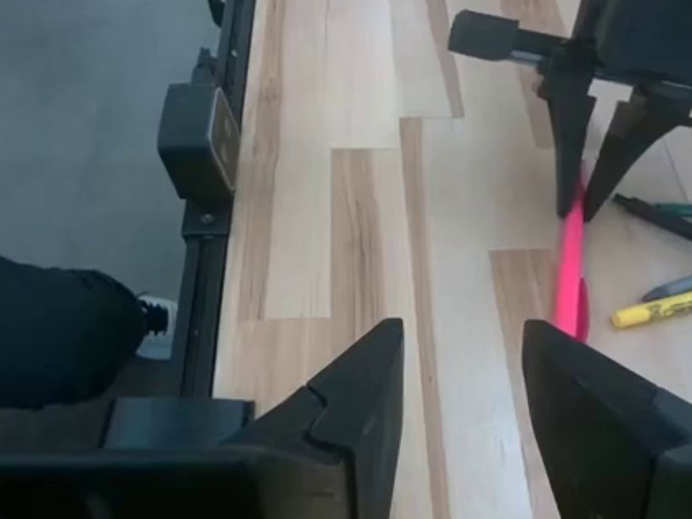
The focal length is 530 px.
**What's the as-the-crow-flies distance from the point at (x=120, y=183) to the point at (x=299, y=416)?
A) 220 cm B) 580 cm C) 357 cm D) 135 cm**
D) 135 cm

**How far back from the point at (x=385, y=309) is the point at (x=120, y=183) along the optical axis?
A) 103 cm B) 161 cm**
A) 103 cm

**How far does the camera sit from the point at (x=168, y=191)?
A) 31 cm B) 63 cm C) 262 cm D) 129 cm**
D) 129 cm

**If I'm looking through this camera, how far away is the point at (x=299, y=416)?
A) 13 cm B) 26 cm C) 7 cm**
C) 7 cm

